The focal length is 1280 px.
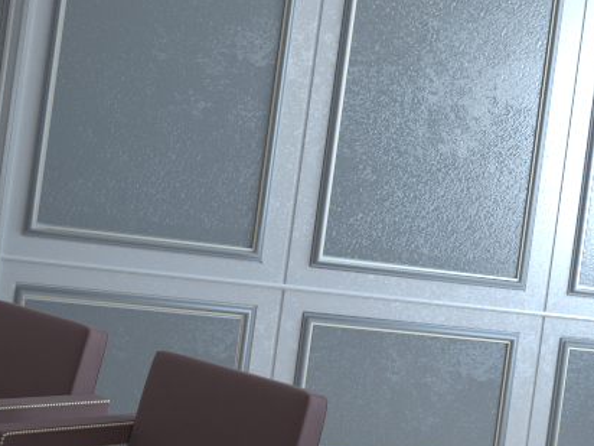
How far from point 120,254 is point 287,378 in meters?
0.74

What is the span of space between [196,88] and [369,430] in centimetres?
136

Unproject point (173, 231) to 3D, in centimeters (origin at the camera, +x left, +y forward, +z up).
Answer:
(41, 426, -3)

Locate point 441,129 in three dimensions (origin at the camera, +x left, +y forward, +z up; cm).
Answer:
(-51, 458, 33)

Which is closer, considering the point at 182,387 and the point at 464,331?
the point at 182,387

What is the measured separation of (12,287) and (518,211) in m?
1.85

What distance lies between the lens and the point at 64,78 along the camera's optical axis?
408 cm

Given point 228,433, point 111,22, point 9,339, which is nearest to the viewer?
point 228,433

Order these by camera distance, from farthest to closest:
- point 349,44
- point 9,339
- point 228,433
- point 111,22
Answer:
point 349,44
point 111,22
point 9,339
point 228,433

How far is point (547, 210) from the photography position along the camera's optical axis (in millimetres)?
4761

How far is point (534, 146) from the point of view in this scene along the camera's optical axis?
4719 millimetres

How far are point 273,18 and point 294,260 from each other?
83 cm

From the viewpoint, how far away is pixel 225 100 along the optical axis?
14.1 ft

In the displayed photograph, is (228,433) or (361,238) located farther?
(361,238)

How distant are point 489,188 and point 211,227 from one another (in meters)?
1.05

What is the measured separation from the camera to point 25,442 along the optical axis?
2609 mm

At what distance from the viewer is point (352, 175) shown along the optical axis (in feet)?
14.7

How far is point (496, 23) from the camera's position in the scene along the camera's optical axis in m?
4.62

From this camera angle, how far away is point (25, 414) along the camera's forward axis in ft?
9.35

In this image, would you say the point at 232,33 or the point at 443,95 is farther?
the point at 443,95

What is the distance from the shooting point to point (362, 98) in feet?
14.6

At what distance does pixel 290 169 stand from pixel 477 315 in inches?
35.4

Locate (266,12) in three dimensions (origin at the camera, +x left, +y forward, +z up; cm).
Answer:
(11, 431, 71)
